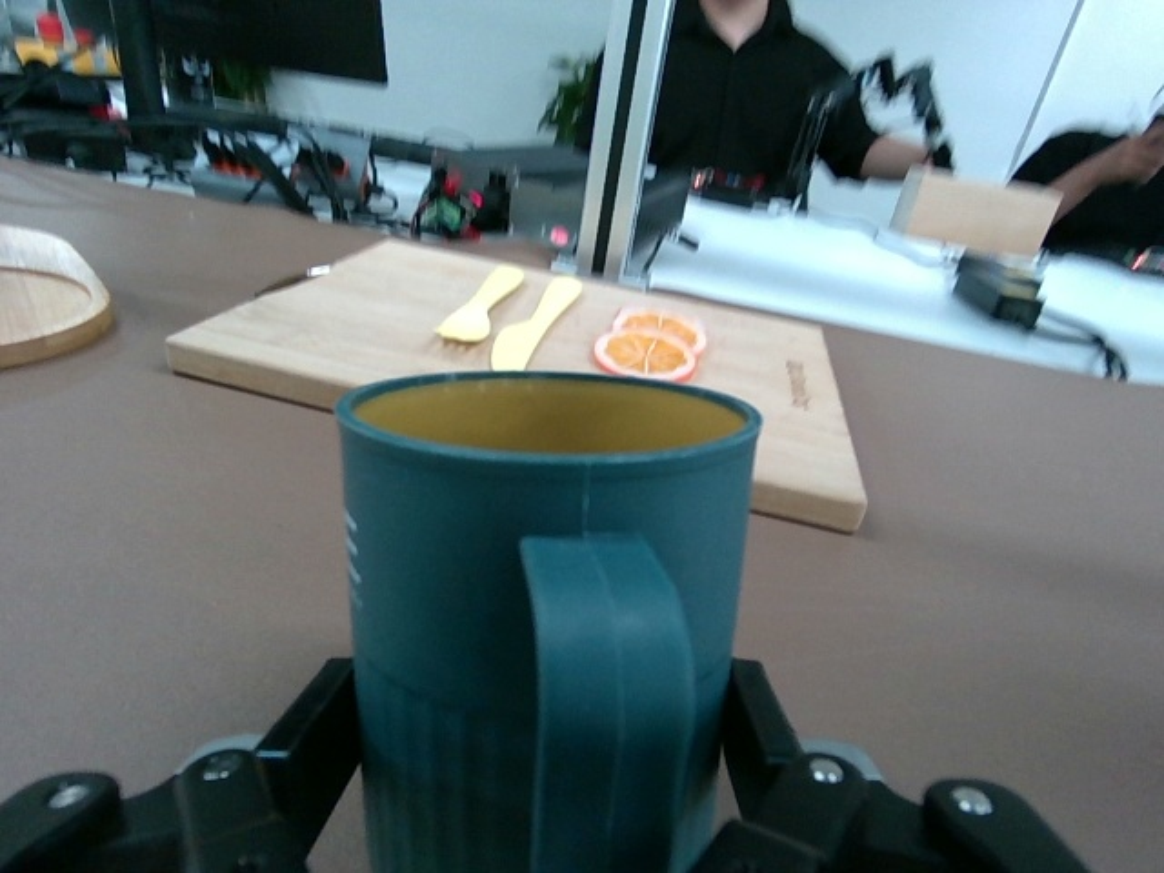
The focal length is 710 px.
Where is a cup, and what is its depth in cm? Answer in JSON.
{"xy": [548, 522], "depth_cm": 9.8}
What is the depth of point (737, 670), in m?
0.146
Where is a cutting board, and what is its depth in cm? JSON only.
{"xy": [346, 328], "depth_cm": 37.4}
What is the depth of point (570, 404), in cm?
15.6
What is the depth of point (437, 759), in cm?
10.9
